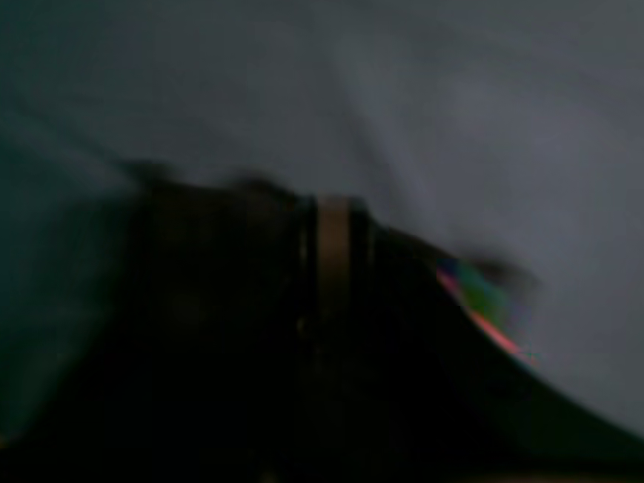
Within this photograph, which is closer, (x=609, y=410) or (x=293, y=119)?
(x=609, y=410)

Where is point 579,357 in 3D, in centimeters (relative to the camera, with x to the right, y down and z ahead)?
(14.6, 6.6, 22.2)

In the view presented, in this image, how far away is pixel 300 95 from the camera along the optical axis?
0.298 meters

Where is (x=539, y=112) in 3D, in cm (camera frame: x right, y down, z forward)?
(15.0, -8.8, 27.0)

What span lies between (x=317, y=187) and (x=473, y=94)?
129mm

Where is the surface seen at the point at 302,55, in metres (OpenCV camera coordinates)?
(-0.014, -0.141, 0.308)

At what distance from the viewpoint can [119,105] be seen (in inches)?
12.39

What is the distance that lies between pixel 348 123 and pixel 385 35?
0.265 feet

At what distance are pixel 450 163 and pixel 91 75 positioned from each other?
0.284 metres

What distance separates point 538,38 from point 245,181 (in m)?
0.237

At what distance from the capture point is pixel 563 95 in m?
0.272

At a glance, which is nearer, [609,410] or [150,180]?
[609,410]

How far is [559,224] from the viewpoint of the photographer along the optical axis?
24.5 centimetres

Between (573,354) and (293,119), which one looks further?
(293,119)

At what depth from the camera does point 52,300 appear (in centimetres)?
27.2

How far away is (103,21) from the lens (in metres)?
0.343

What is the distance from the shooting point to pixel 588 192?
249 millimetres

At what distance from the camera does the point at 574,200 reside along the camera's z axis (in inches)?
9.78

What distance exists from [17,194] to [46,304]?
0.296ft

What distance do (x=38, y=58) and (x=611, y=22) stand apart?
44.5 cm

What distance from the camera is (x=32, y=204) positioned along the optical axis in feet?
0.975
